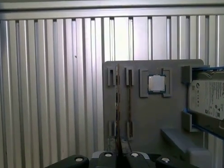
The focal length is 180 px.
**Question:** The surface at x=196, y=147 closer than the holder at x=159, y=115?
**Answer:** Yes.

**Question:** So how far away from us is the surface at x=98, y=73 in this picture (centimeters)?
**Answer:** 37.2 cm.

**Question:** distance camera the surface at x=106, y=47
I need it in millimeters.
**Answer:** 371 mm.

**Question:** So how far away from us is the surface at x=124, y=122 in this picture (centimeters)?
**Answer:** 36.7 cm.

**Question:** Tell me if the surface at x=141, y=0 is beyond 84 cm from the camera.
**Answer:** No.

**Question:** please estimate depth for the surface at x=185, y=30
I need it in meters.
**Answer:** 0.374 m.

